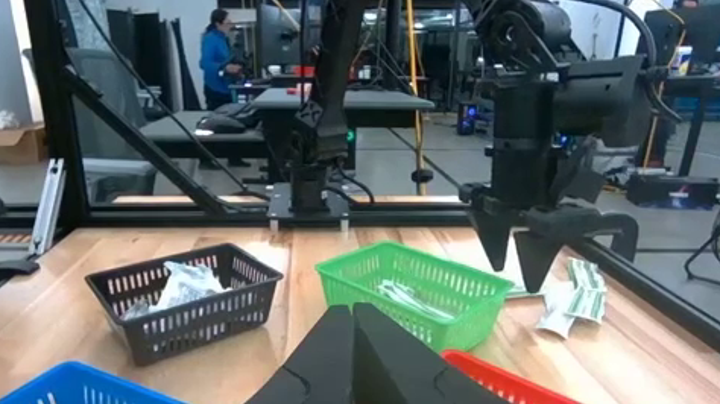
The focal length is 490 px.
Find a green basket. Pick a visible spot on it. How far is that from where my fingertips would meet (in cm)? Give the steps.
Where the fingertips would meet: at (358, 323), depth ≈ 10.9 cm
Green basket: at (457, 289), depth ≈ 48.2 cm
Ahead = object depth − fingertip depth = 48.2 − 10.9 = 37.3 cm
Right of the fingertips ≈ 13.4 cm
Down from the fingertips ≈ 3.0 cm
Straight-line distance = √(ahead² + right² + down²) = √(37.3² + 13.4² + 3.0²) = 39.7 cm
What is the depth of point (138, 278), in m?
0.489
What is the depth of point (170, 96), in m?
3.373
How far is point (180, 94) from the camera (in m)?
3.407
